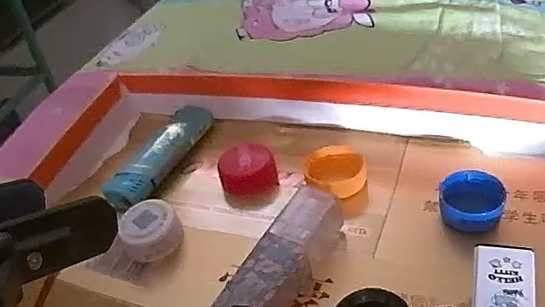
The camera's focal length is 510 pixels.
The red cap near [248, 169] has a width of one inch.
